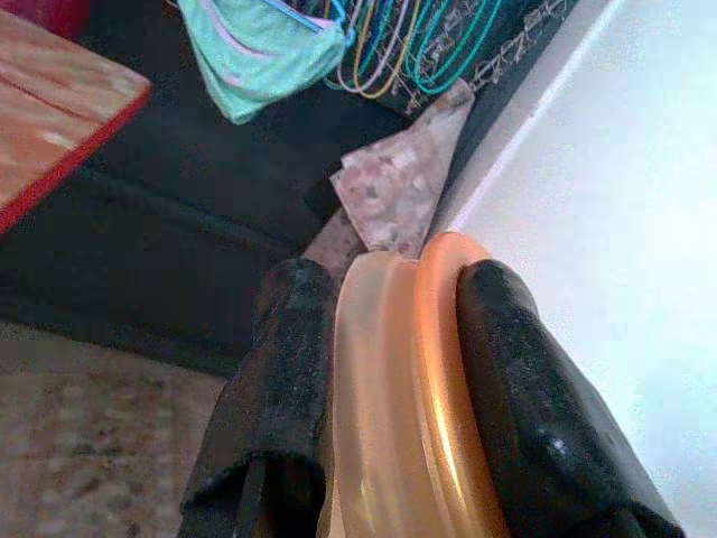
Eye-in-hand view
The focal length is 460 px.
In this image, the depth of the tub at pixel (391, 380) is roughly 7.5 cm.
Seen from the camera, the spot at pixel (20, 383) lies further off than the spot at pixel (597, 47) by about 21.9 cm.
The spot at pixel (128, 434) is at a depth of 92.1 cm.
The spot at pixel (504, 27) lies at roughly 72.6 cm from the camera.
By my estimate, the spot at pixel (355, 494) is 6.8 cm from the camera.
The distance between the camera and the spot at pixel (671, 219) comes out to 47.9 cm.
